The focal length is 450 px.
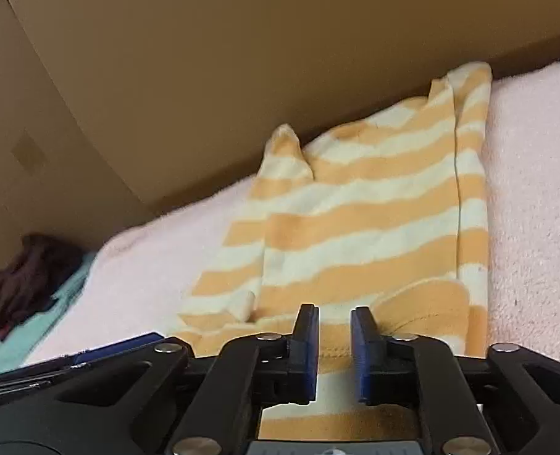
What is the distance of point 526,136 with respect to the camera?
24.6cm

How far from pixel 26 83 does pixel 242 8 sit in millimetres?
344

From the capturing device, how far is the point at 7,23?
1.589ft

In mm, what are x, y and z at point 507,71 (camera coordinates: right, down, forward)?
(199, -138, 355)

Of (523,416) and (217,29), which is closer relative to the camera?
(523,416)

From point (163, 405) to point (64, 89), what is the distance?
1.763 ft

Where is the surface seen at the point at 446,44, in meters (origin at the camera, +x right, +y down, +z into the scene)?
(0.141, -0.158, 0.358)

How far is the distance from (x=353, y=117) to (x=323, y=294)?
0.27m

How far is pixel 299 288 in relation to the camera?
0.23 meters

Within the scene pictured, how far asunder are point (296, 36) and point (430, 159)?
198 millimetres

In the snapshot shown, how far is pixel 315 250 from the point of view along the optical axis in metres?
0.25

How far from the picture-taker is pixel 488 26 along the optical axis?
335 millimetres

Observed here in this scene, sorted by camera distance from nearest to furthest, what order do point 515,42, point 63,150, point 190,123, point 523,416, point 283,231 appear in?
point 523,416
point 283,231
point 515,42
point 190,123
point 63,150

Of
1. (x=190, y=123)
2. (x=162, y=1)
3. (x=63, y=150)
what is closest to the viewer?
(x=162, y=1)

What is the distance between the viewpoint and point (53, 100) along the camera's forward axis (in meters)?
0.54

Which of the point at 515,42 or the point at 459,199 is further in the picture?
the point at 515,42

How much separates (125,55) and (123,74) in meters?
0.02

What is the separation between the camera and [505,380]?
72mm

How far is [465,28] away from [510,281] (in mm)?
269

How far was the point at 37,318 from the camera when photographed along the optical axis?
1.913 ft

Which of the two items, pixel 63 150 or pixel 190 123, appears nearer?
pixel 190 123

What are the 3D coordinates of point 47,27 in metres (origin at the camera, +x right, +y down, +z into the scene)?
(-0.283, -0.228, 0.460)

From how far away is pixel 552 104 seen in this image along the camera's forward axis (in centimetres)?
25.9
